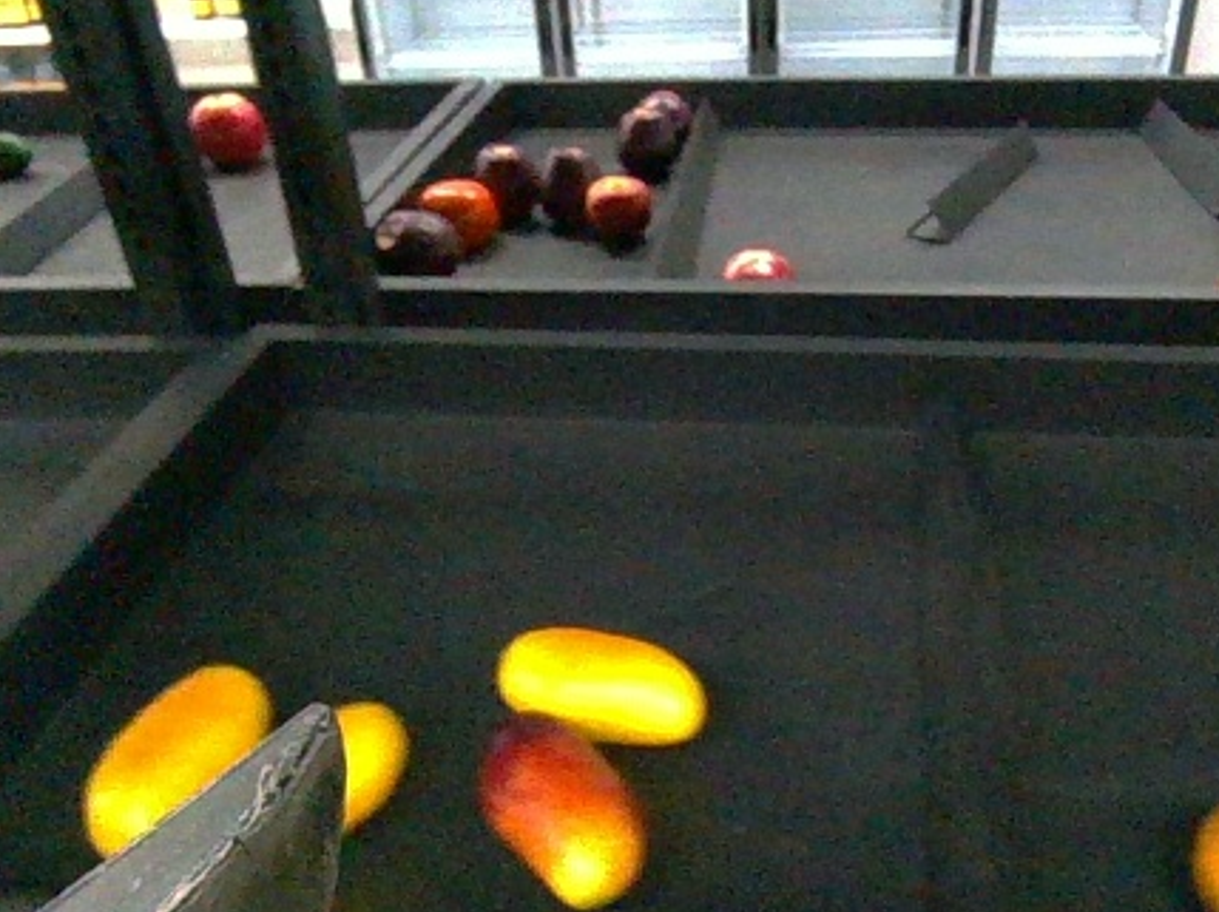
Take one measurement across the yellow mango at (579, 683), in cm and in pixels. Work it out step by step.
Real size ≈ 12.4 cm
Edge pixels: (496, 670), (709, 704)
Size in pixels = √((709 - 496)² + (704 - 670)²) = 216 px
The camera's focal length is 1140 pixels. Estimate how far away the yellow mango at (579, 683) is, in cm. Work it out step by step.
Distance from the camera = focal length · real size / size in pixels = 1140 · 12.4 / 216 = 65.4 cm
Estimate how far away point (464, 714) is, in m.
0.664
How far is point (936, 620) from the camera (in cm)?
69.6
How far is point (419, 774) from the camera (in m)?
0.622
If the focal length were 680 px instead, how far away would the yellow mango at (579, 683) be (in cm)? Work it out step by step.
Distance from the camera = focal length · real size / size in pixels = 680 · 12.4 / 216 = 39.0 cm
